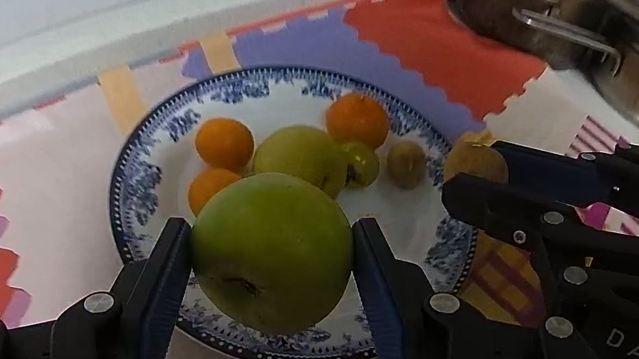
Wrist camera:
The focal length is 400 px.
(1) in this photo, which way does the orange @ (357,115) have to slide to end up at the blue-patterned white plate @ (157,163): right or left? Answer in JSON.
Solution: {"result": "left"}
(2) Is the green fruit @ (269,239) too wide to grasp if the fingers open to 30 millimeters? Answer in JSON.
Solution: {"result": true}
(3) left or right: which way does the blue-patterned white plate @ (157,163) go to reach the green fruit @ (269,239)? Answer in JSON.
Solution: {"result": "right"}
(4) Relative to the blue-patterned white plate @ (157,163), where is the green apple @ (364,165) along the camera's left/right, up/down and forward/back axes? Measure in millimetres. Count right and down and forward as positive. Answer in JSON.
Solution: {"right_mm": 123, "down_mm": 0, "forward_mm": -10}
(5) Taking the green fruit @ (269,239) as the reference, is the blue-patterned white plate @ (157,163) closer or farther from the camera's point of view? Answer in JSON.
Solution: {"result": "farther"}
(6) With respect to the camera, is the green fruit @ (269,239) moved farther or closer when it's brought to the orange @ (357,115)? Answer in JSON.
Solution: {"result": "farther"}
